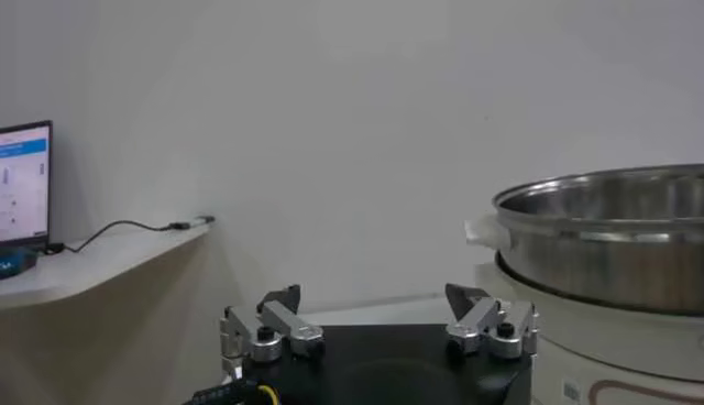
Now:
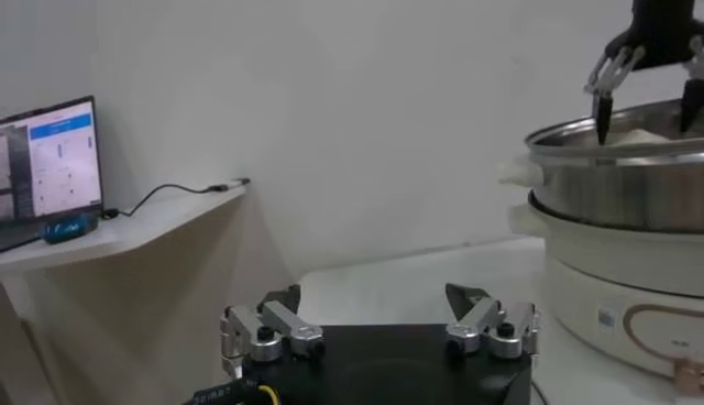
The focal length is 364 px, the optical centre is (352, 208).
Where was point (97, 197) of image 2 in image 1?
[42, 228]
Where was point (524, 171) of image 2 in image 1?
[491, 232]
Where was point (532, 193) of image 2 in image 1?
[499, 253]
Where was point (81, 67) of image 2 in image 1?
[42, 91]
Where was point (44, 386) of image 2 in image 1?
out of view
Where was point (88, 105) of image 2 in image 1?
[45, 130]
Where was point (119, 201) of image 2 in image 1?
[67, 235]
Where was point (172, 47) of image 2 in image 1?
[143, 79]
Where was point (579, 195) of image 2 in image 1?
[544, 263]
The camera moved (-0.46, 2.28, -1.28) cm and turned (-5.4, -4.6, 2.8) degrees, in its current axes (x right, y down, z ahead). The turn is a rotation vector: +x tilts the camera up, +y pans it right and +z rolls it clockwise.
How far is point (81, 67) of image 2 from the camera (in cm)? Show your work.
In image 1: (42, 91)
Lens distortion: small
Corrected for the turn = (42, 91) rotated by (5.4, 4.6, -2.8) degrees = (75, 75)
Disparity in y = 75 - 67 = 8 px, too small to triangulate
Estimated depth ~ 76.3 cm
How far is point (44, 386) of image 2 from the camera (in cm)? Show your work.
In image 1: out of view, so can't triangulate
Estimated depth ~ 89.6 cm
